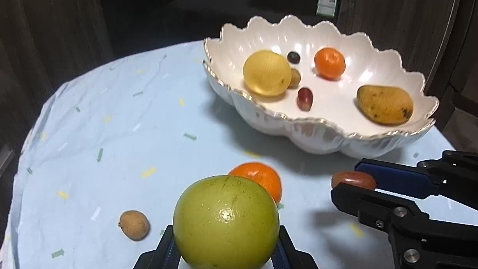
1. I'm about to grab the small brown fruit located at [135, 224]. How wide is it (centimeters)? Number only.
2.5
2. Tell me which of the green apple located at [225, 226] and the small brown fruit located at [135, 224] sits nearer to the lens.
green apple
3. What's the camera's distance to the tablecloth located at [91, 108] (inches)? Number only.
11.1
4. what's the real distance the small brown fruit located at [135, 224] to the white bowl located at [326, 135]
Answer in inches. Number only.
6.1
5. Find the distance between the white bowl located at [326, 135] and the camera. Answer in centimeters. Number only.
16.2
